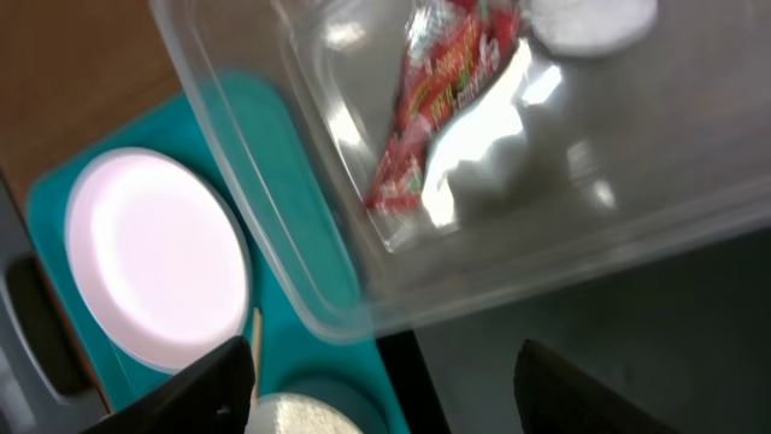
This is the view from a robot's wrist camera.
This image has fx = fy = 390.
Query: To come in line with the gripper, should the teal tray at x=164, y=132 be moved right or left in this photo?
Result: right
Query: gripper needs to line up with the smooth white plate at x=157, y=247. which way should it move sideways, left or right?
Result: left
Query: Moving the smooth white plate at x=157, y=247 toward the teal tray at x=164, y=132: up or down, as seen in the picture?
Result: up
